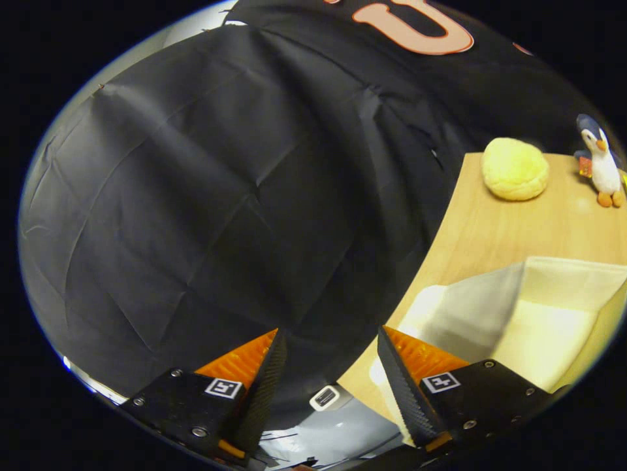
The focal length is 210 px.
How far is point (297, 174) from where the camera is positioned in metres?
0.656

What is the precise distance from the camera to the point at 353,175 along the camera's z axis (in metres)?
0.754

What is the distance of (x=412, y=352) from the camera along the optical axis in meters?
0.092

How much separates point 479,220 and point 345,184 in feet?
1.647

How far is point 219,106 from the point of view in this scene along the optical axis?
0.510m

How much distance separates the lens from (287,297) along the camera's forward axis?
671 mm

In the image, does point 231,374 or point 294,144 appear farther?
point 294,144

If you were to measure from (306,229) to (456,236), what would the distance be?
17.67 inches

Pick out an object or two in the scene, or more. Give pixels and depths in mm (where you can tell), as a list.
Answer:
- storage box (548, 314)
- wooden desk (493, 236): 270 mm
- small plush penguin (600, 161)

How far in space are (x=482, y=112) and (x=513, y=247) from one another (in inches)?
23.79

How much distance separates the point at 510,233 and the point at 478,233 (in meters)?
0.066

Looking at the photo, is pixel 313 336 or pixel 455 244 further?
pixel 313 336

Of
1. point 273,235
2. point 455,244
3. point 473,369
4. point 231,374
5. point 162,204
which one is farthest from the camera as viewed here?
point 273,235

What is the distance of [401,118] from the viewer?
739 mm

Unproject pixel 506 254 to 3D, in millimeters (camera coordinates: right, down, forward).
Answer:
(300, 31, 233)

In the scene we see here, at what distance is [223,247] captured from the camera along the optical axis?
0.568 metres

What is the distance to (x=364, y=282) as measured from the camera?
0.807m

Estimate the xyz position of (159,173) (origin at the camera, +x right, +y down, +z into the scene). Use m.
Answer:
(-0.437, -0.204, 0.463)
